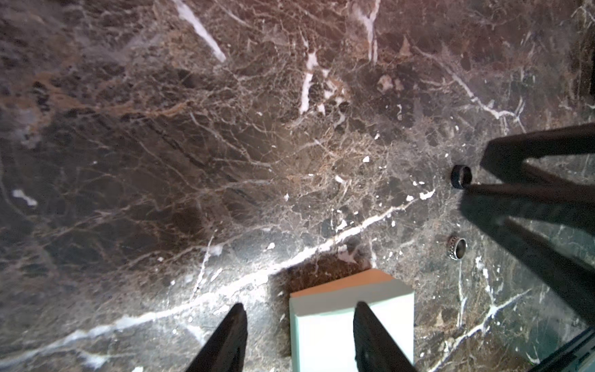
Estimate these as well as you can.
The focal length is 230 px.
1. At what distance from the camera does the spot at (49, 295) appear in centimetres? Tell me briefly.
Depth: 10.4 cm.
2. whats closer to the camera the spot at (64, 296) or the spot at (554, 93)
Tell me briefly.
The spot at (64, 296) is nearer the lens.
3. What's the distance from my viewpoint to the spot at (140, 228) in centimetres? Tell me briefly.
Maybe 11.7 cm.
4. which one is more distant the spot at (561, 2) or the spot at (278, 105)
Tell me briefly.
The spot at (561, 2) is the farther one.
5. How much distance separates the camera from the spot at (388, 31) in centimetres? Tell me briefly.
It's about 17.9 cm away.
